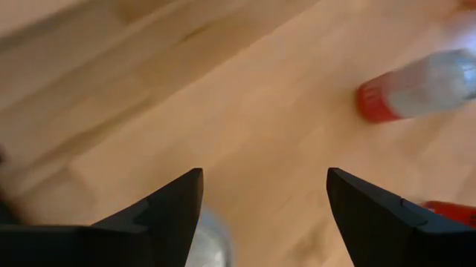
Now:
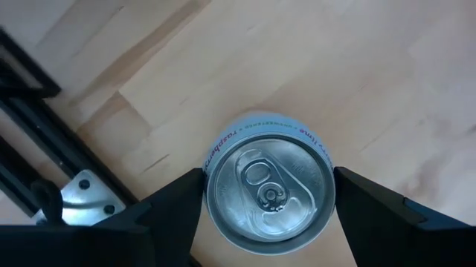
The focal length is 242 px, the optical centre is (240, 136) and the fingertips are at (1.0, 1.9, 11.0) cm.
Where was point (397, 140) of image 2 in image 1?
[294, 208]
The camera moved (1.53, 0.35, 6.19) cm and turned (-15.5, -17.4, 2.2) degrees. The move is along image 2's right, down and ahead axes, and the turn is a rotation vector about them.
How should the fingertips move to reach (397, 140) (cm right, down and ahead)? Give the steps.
In image 1: (294, 208)
Lens distortion: small, but the point shifts too little to triangulate reliably
Depth by eye ≈ 21.8 cm
Right of the camera ≈ 14.4 cm
Down from the camera ≈ 0.4 cm
From the fingertips = (right, down, depth) - fingertips = (14.4, 0.4, 21.8) - (1.0, 1.9, 11.0) = (13.4, -1.5, 10.8) cm
Between the fingers? no
